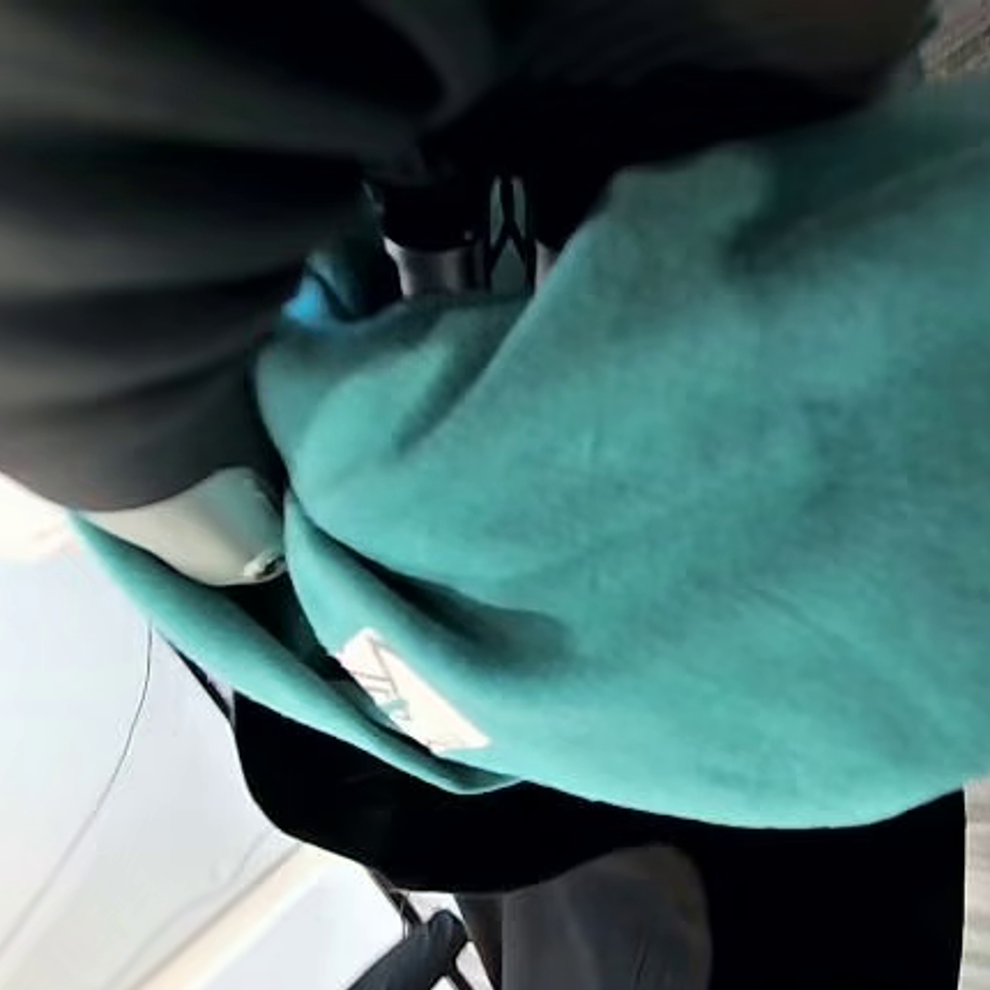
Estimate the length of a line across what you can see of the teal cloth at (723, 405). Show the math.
True size ≈ 6.5 cm
Edge pixels: (654, 171), (849, 824)
Size in pixels = √((849 − 654)² + (824 − 171)²) = 681 px
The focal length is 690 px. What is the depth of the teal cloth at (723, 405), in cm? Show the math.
Depth = focal length × true size ÷ size in pixels = 690 × 6.5 ÷ 681 = 6.6 cm
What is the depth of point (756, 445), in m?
0.06
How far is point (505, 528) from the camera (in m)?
0.07
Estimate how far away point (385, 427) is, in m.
0.07
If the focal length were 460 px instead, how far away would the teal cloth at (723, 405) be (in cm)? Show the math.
Depth = focal length × true size ÷ size in pixels = 460 × 6.5 ÷ 681 = 4.4 cm
